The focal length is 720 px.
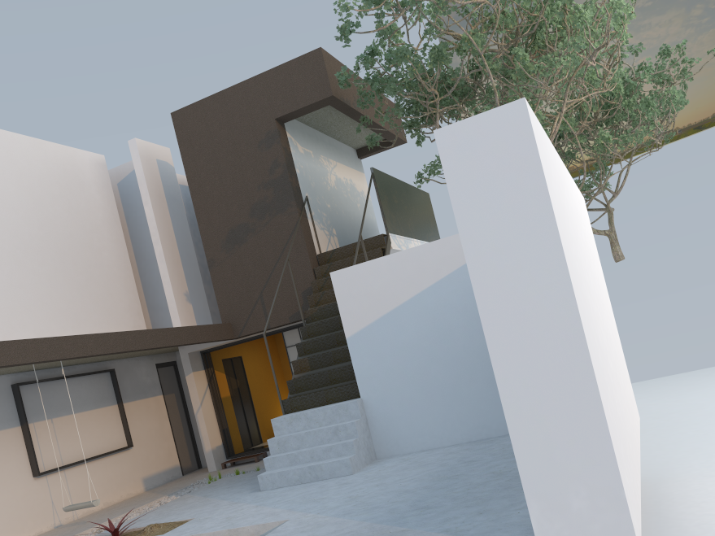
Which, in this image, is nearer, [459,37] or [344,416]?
[344,416]

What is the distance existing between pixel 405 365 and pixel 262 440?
6.17 meters

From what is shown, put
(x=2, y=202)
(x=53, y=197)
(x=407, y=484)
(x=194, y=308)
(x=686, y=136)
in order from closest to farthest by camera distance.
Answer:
(x=407, y=484), (x=2, y=202), (x=53, y=197), (x=194, y=308), (x=686, y=136)

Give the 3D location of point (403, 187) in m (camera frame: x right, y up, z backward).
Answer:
(0.77, 1.35, -12.40)

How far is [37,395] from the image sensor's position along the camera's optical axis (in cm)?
987

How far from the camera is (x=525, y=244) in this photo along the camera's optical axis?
367 cm

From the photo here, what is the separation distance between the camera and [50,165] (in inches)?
455

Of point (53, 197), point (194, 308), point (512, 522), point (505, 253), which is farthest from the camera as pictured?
point (194, 308)

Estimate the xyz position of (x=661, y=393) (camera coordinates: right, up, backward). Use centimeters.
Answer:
(556, -228, -1298)

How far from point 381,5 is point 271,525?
5021 mm

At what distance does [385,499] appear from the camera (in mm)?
5744

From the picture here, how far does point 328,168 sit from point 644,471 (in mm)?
7359

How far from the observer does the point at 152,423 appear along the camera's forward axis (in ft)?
39.0

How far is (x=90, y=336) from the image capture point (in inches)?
332

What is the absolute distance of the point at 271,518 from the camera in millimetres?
6127

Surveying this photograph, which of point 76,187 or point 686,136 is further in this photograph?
point 686,136

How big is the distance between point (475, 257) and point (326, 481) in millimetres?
4412

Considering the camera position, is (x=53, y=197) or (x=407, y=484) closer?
(x=407, y=484)

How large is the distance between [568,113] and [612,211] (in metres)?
2.65

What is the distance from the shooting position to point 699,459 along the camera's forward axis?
298 inches

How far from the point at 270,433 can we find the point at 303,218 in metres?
4.81

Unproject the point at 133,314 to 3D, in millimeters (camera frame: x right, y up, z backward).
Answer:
(-3847, -798, -12319)

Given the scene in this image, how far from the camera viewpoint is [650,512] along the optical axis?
20.1ft
